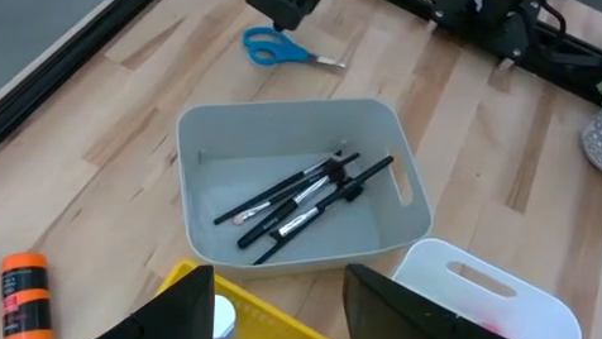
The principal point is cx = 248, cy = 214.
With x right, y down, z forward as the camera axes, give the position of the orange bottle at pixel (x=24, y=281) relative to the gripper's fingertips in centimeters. -18.3, 3.3, 20.6
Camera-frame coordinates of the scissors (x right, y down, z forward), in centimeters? 2.9, -19.2, 48.2
